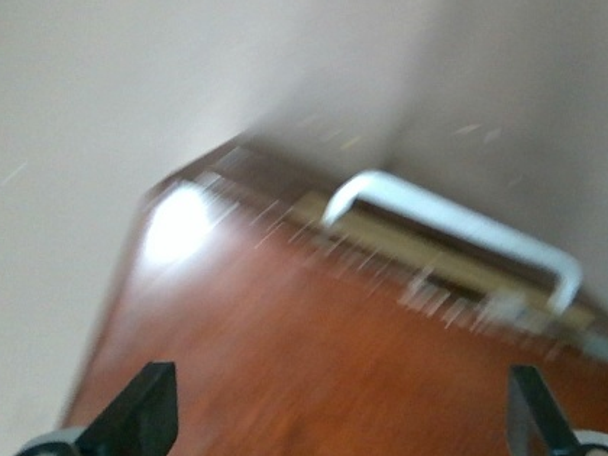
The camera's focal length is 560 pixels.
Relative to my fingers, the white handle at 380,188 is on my right.
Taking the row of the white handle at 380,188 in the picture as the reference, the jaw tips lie below it.
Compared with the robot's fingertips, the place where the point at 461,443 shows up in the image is lower.
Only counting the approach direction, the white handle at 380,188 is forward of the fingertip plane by 18.0 cm.
